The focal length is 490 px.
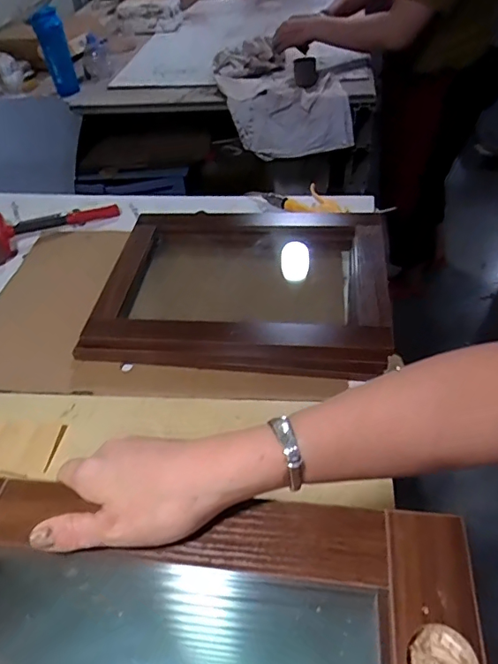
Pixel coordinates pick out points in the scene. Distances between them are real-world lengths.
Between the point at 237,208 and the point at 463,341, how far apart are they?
1739 millimetres

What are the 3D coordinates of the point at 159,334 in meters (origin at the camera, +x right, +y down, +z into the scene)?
(-0.142, 0.003, 0.781)

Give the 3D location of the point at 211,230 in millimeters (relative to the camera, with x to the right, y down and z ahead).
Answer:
(-75, -202, 986)

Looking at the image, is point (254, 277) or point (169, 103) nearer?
point (254, 277)

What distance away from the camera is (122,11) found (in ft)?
7.070

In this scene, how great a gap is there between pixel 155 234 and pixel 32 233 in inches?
12.45

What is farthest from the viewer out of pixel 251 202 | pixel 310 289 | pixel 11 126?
pixel 11 126

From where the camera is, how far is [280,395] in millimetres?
735

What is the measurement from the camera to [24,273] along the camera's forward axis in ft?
3.260

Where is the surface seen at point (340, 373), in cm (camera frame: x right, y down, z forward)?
(13.3, 6.0, 72.0)

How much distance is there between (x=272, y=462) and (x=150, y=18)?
236.3cm

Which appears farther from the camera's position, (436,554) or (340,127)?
(340,127)

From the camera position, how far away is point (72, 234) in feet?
3.487

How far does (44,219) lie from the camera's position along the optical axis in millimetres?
1165

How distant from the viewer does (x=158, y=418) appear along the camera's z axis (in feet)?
2.295

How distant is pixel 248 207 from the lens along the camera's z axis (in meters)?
1.144

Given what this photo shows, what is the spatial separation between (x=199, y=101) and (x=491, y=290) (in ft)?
5.178

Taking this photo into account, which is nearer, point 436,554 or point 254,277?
point 436,554

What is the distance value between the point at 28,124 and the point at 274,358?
4.147 feet

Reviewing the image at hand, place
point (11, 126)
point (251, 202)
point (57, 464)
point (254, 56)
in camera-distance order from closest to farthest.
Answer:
point (57, 464) → point (251, 202) → point (11, 126) → point (254, 56)

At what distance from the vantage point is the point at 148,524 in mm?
287

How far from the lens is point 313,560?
0.289 m

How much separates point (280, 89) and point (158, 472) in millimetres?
1482
